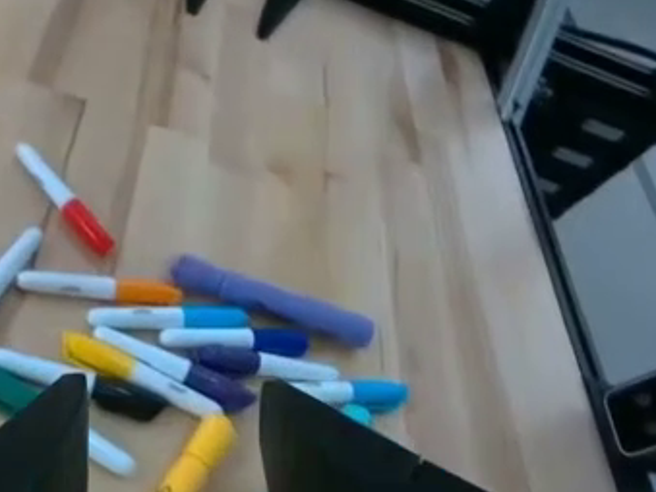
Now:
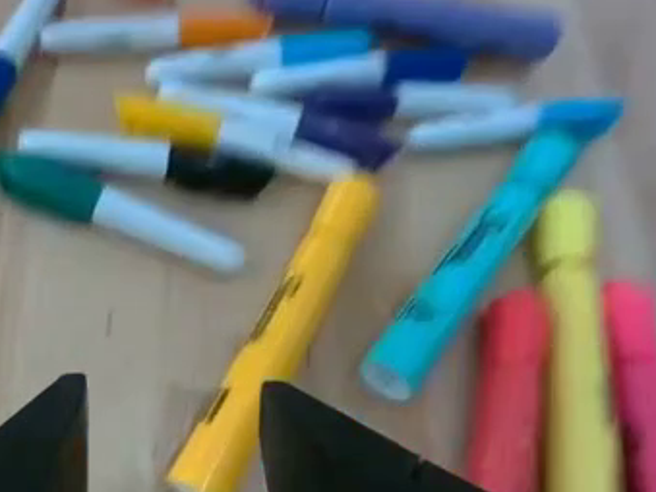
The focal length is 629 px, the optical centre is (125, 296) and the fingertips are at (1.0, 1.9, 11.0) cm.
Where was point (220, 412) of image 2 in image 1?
out of view
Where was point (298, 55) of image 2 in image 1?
[196, 322]
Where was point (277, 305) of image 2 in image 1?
out of view
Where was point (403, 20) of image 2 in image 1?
[270, 306]
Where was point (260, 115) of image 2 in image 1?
[163, 361]
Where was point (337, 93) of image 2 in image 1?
[219, 354]
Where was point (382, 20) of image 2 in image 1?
[256, 303]
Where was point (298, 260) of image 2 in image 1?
[172, 473]
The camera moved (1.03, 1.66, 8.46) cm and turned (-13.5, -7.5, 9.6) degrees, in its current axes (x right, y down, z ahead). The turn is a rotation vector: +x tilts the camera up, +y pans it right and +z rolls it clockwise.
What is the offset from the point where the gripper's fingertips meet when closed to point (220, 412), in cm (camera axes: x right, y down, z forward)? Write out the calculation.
In image 1: out of view, so can't triangulate
Depth ≈ 17.1 cm
Right of the camera = (x − centre x) × depth / focal length = (220 − 125) × 17.1 / 629 = 2.6 cm
Down from the camera = (y − centre y) × depth / focal length = (412 − 296) × 17.1 / 629 = 3.2 cm
From the fingertips = (right, down, depth) − fingertips = (2.6, 3.2, 17.1) − (1.0, 1.9, 11.0) = (1.6, 1.3, 6.1) cm
Would the fingertips close on that exact spot? no
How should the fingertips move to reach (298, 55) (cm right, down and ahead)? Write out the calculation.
In image 1: (196, 322)
Lens distortion: small
Without the rotation = (196, 322) rotated by (13.5, 7.5, -9.6) degrees = (274, 151)
Parallax in y = 151 − 55 = 96 px
Pixels from centre = 151 − 296 = -145 px
Depth = (focal length × move down − pixels from centre × move ahead) / parallax = (629 × 1.66 − (-145) × 8.46) / 96 = (1044.14 − (-1226.7)) / 96 = 2270.84 / 96 = 23.7 cm
Right of the camera = (x − centre x) × depth / focal length = (298 − 125) × 23.7 / 629 = 6.5 cm
Down from the camera = (y − centre y) × depth / focal length = (55 − 296) × 23.7 / 629 = -9.1 cm
From the fingertips = (right, down, depth) − fingertips = (6.5, -9.1, 23.7) − (1.0, 1.9, 11.0) = (5.5, -11.0, 12.7) cm
Would the fingertips close on that exact spot? no
